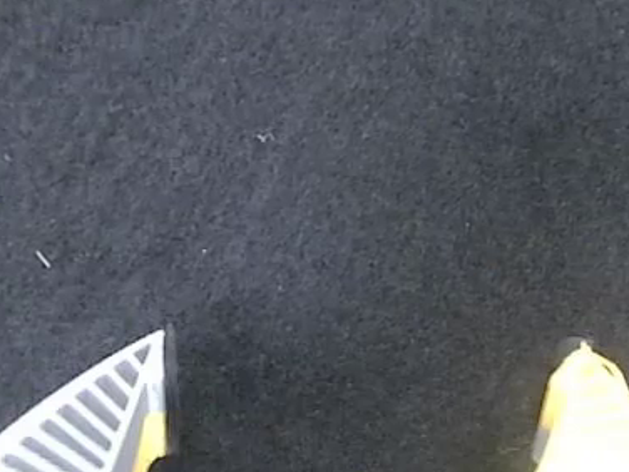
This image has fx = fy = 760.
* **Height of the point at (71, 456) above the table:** 3.8 cm
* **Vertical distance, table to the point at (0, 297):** 0.0 cm
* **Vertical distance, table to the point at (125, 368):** 2.0 cm
